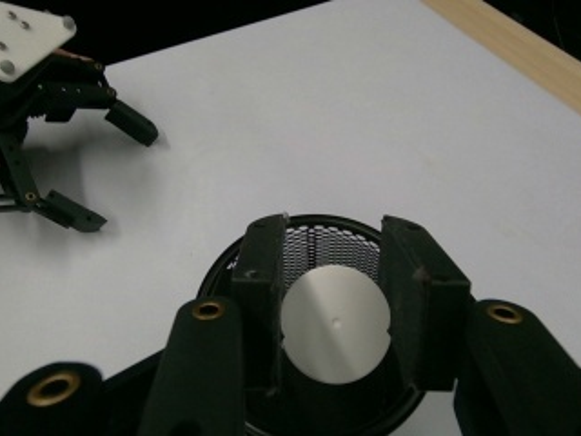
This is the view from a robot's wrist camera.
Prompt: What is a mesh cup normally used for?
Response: It is normally used for holding small items such as pens.

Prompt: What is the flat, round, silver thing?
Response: A metal disc

Prompt: Next, the distance between the round silver disc seen at column 336, row 322 and point column 226, row 66. Tell me briefly.
Response: It comes to 367 mm.

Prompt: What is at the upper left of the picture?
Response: It is another black robotic gripper with a white plate on it.

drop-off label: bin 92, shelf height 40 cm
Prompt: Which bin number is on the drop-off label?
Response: Bin 92

